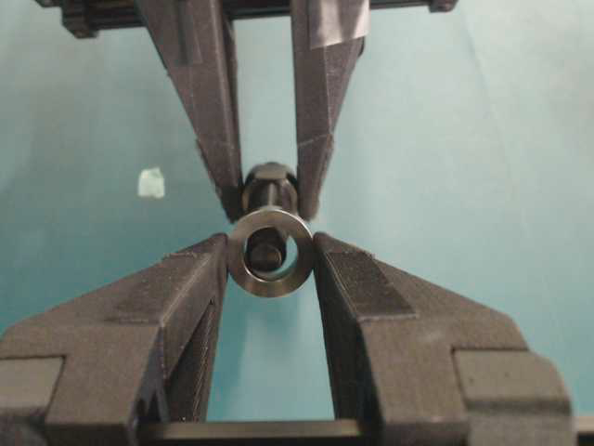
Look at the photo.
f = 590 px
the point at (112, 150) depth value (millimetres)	259
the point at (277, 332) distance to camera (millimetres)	225
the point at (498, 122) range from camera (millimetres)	299
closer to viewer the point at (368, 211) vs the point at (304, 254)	point at (304, 254)
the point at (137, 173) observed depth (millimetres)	254
